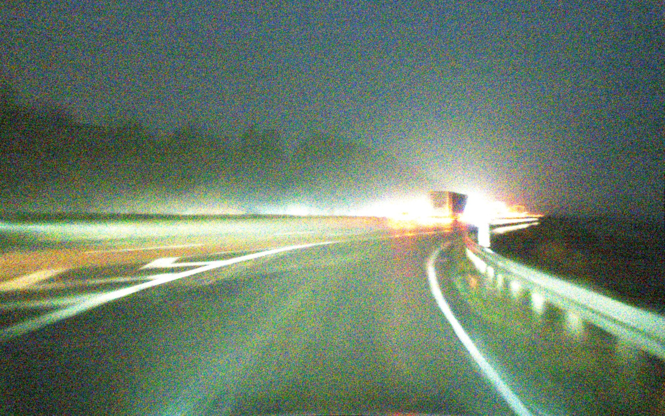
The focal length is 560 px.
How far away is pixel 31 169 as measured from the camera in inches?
2404

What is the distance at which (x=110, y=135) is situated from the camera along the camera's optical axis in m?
74.7

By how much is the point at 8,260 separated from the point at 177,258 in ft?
14.4

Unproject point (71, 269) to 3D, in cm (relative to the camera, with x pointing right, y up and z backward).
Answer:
(-608, -140, -1275)

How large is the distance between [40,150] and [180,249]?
159 feet

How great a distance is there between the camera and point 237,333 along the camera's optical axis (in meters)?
6.56

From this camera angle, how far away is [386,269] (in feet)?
47.5

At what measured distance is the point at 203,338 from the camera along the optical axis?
6.24 m

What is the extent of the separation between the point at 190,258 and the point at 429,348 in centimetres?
1119

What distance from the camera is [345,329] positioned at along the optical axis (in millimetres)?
7093

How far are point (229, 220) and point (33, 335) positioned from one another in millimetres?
34000

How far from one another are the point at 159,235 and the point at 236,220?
8295 millimetres

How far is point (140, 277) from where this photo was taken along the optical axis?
11062 mm

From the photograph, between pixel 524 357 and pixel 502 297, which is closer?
pixel 524 357

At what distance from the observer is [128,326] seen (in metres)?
6.76

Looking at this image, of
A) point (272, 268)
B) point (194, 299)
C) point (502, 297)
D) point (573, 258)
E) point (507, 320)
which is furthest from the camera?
point (573, 258)

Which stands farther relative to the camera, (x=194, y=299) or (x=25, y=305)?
(x=194, y=299)

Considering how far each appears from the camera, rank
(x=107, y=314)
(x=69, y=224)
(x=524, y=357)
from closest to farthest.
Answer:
(x=524, y=357), (x=107, y=314), (x=69, y=224)

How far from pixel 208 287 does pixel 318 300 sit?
221 cm

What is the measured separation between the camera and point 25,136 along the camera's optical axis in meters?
57.0

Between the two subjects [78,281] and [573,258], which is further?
[573,258]

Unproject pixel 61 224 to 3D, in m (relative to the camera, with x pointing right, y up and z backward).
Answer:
(-13.56, -0.91, -27.45)

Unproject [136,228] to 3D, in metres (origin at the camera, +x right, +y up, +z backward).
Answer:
(-11.43, -1.31, -31.74)
